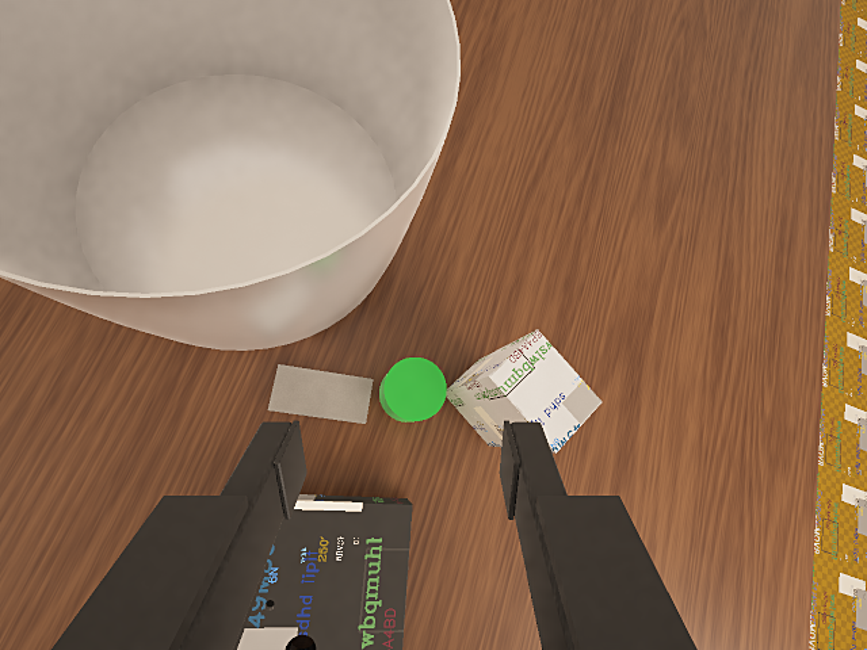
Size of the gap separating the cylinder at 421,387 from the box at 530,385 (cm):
0.6
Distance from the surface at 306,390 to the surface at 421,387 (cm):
8.6
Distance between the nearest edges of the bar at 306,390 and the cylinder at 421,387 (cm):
0.6
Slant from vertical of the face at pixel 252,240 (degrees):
90
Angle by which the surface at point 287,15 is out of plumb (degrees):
4
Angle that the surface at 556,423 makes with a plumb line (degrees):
90
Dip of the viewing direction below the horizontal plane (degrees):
72
